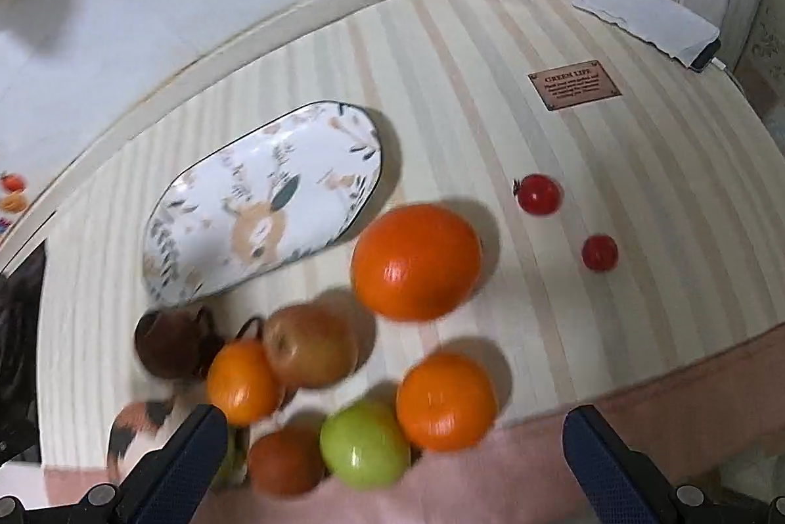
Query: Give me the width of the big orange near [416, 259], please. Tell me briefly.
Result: roughly 3.2in
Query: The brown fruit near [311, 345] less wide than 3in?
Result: Yep
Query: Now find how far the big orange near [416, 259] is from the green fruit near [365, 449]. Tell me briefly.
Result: My estimate is 4.7in.
